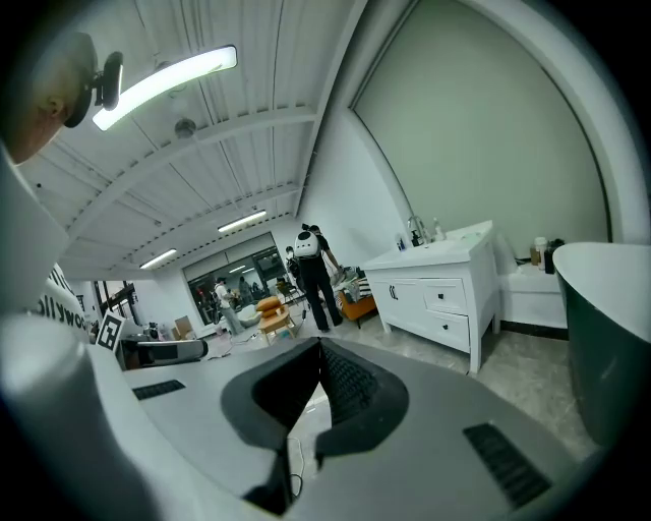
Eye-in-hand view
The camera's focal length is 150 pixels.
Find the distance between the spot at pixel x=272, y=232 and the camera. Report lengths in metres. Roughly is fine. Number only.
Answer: 4.40
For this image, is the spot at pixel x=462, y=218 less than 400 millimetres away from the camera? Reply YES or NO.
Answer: NO
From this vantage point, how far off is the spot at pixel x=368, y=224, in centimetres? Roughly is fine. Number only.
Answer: 187
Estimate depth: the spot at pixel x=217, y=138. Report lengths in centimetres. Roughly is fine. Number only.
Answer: 119
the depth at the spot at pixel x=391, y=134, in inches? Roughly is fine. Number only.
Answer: 47
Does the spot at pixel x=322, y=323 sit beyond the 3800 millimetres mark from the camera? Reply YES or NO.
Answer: NO
